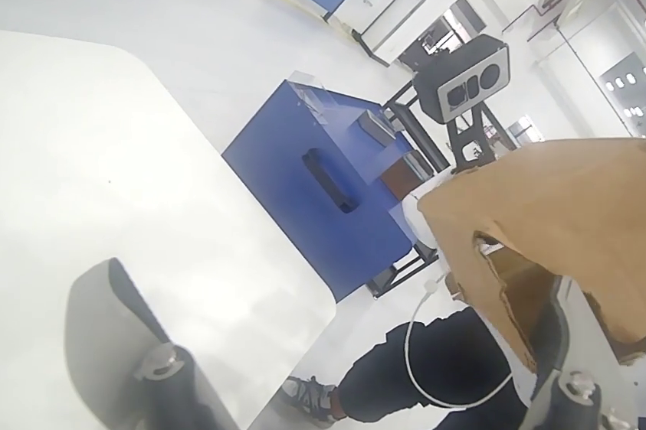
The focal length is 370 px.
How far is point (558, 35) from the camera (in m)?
6.557
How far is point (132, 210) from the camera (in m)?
0.456
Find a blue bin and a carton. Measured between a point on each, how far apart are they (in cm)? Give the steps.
Blue bin: at (304, 164), depth ≈ 69.9 cm
Carton: at (572, 219), depth ≈ 12.5 cm
Offset across the image ≈ 26.5 cm
Depth offset = 69.9 − 12.5 = 57.4 cm
Straight-line distance = √(offset across the image² + depth offset²) = √(26.5² + 57.4²) = 63.2 cm
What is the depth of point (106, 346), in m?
0.074
